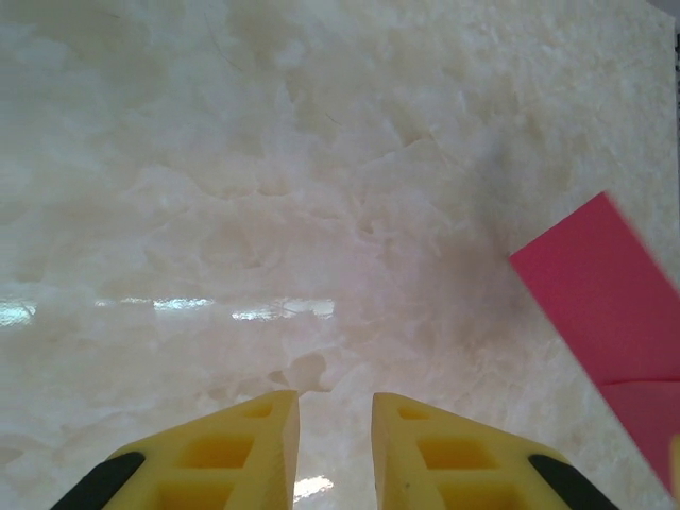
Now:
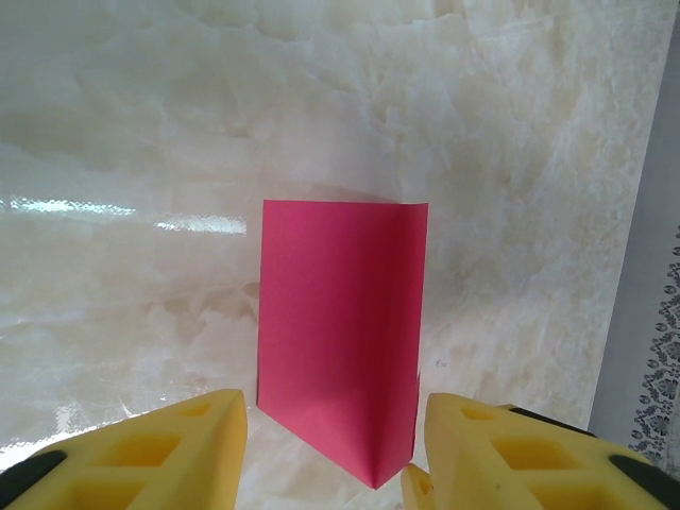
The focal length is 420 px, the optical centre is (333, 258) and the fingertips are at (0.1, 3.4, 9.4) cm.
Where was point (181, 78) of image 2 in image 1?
[210, 237]
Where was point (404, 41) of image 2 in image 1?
[379, 171]
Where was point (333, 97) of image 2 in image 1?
[324, 224]
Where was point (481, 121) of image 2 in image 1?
[466, 213]
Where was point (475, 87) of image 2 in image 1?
[454, 188]
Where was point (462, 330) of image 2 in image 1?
[484, 398]
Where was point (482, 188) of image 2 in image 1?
[479, 266]
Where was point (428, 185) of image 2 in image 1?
[422, 273]
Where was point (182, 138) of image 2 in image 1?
[214, 275]
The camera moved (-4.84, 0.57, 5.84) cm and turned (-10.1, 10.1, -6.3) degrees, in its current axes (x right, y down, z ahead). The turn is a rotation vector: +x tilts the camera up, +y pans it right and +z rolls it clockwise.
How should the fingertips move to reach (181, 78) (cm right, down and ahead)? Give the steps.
Same point in image 1: (210, 237)
Lens distortion: small
With the camera's turn undone = (210, 237) rotated by (10.1, -10.1, 6.3) degrees = (127, 138)
Disparity in y = 138 - 78 = 60 px
Pixels from centre = 138 - 258 = -120 px
Depth = (focal length × move down - pixels from centre × move ahead) / disparity = (420 × 0.57 - (-120) × 5.84) / 60 = (239.4 - (-700.8)) / 60 = 940.2 / 60 = 15.7 cm
Right of the camera = (x - centre x) × depth / focal length = (181 - 333) × 15.7 / 420 = -5.7 cm
Down from the camera = (y - centre y) × depth / focal length = (78 - 258) × 15.7 / 420 = -6.7 cm
Offset = (right, down, depth) - fingertips = (-5.7, -6.7, 15.7) - (0.1, 3.4, 9.4) = (-5.8, -10.1, 6.3) cm
Between the fingers? no
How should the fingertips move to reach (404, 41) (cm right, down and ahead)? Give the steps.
Same point in image 1: (379, 171)
Lens distortion: small
With the camera's turn undone = (379, 171) rotated by (10.1, -10.1, 6.3) degrees = (319, 93)
Disparity in x = 319 - 404 = -85 px
Pixels from centre = 319 - 333 = -14 px
Depth = (focal length × move right - pixels from centre × move ahead) / disparity = (420 × (-4.84) - (-14) × 5.84) / (-85) = (-2032.8 - (-81.76)) / (-85) = -1951.04 / (-85) = 23.0 cm
Right of the camera = (x - centre x) × depth / focal length = (404 - 333) × 23.0 / 420 = 3.9 cm
Down from the camera = (y - centre y) × depth / focal length = (41 - 258) × 23.0 / 420 = -11.9 cm
Offset = (right, down, depth) - fingertips = (3.9, -11.9, 23.0) - (0.1, 3.4, 9.4) = (3.8, -15.3, 13.6) cm
Between the fingers? no
